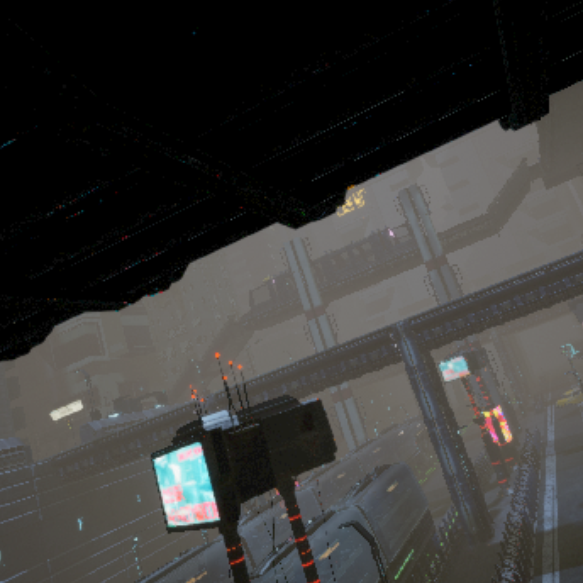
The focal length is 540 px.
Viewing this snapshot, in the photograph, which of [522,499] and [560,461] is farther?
[560,461]

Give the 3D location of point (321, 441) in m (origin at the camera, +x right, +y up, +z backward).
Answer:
(0.76, -3.36, -12.69)

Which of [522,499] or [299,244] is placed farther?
[299,244]

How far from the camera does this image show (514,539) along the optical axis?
24914 millimetres

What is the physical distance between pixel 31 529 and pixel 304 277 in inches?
1297

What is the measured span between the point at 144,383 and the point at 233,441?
244 feet

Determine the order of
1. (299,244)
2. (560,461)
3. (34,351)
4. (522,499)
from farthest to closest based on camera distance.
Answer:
1. (34,351)
2. (299,244)
3. (560,461)
4. (522,499)

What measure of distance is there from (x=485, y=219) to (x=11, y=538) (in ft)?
147

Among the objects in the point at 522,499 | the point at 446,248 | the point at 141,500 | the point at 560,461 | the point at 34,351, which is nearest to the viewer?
the point at 522,499

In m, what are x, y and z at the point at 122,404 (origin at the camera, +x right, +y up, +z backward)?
(-14.94, -10.04, -53.33)

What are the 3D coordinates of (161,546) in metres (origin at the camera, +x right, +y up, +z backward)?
(-9.83, -20.02, -46.81)

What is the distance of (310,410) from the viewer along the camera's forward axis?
42.0 ft

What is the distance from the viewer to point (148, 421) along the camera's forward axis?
3908 centimetres

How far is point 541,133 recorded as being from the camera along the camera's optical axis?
1633 inches

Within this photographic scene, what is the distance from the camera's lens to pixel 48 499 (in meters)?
40.0

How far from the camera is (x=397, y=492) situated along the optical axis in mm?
30101

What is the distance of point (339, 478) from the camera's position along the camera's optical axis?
126ft

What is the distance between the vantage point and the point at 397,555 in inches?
972

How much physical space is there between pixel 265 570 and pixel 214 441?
1090 cm

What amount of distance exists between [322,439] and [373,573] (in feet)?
46.2

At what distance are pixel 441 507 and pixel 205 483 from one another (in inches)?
1504

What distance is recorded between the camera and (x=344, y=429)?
184 feet
